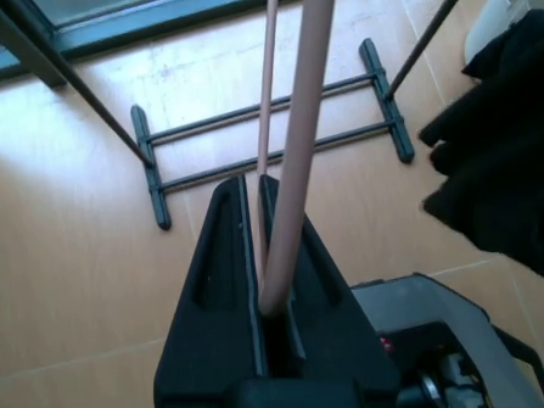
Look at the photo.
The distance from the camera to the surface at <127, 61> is 1225 mm.
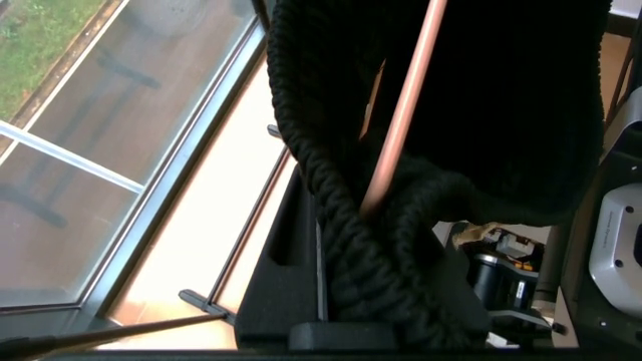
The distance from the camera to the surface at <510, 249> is 1042 mm.
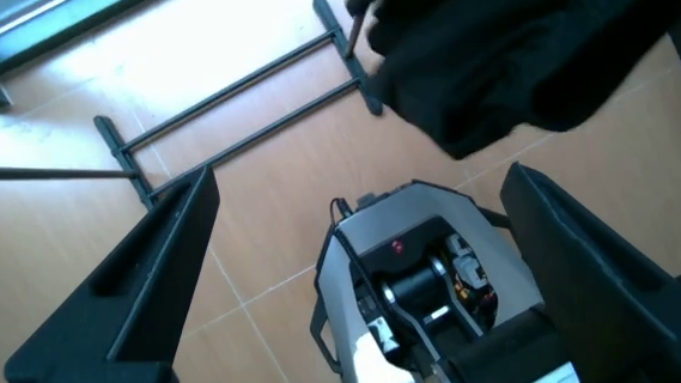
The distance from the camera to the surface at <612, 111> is 1284 mm.
